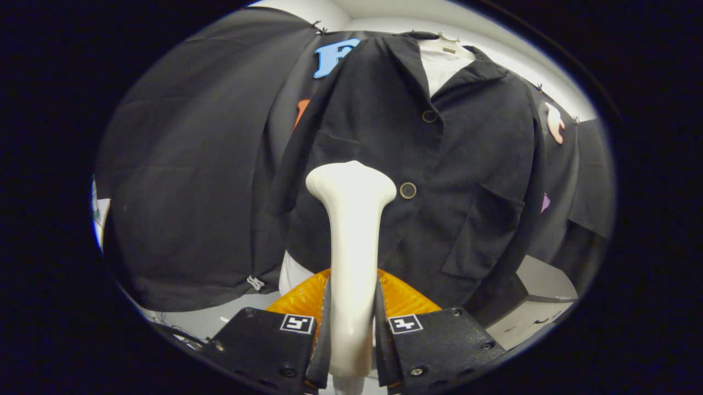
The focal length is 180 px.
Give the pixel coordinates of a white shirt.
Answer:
(442, 68)

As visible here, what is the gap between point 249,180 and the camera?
2.402ft

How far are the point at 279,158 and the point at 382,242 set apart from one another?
729 millimetres

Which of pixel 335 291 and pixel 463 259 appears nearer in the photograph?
pixel 335 291

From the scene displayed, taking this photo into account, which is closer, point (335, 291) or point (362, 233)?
point (335, 291)

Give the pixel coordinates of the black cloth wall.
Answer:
(181, 180)

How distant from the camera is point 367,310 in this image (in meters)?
0.094

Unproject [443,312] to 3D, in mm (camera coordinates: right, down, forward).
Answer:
(45, 66, 64)

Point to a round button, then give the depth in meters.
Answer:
[408,191], 0.214 meters

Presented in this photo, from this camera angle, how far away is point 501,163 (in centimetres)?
17.9

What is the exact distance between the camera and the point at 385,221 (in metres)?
0.220

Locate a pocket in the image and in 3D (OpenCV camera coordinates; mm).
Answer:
(483, 230), at (172, 47, 190)

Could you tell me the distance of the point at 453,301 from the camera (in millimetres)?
203

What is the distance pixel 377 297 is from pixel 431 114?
0.794 feet

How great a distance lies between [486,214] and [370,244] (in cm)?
17.4

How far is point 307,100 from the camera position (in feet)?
2.285

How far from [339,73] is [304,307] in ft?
1.273

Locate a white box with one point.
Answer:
(535, 308)

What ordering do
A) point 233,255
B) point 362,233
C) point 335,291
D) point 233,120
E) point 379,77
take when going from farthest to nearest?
1. point 233,255
2. point 233,120
3. point 379,77
4. point 362,233
5. point 335,291

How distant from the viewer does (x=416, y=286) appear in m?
0.218

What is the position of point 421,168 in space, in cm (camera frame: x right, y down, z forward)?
(8.2, -4.7, 21.0)

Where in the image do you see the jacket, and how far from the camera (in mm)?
(384, 137), 223 mm

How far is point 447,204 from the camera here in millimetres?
203
